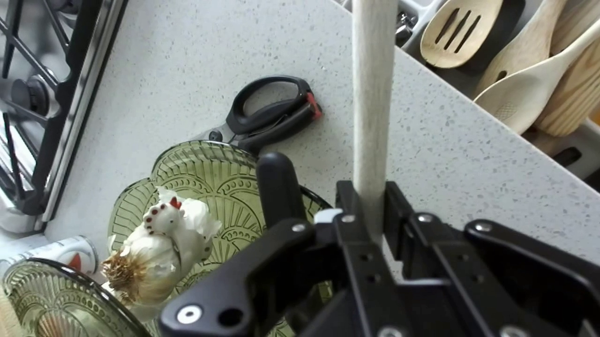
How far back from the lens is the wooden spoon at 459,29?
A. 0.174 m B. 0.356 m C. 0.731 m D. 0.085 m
B. 0.356 m
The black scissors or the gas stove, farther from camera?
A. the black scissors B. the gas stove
B. the gas stove
